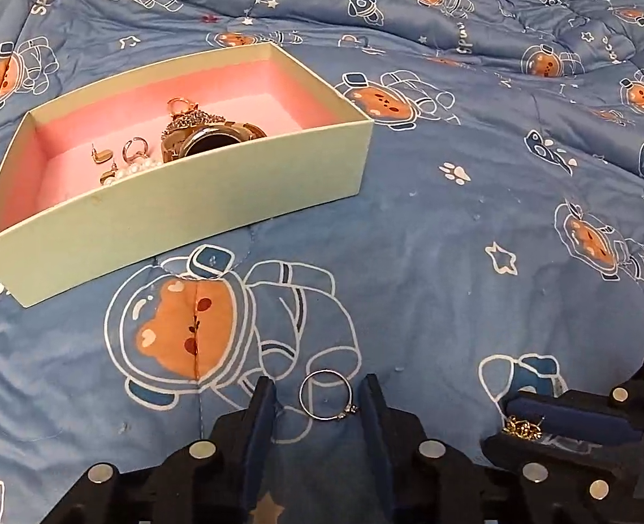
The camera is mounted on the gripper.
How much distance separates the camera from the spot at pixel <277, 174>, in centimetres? 15.6 centimetres.
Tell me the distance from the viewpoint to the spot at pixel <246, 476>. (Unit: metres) 0.068 metres.
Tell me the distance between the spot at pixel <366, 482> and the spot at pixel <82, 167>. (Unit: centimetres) 25.2 centimetres.
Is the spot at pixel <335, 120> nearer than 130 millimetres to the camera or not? No.
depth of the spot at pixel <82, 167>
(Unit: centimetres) 19.6 centimetres.
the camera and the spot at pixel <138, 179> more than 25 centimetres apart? No.
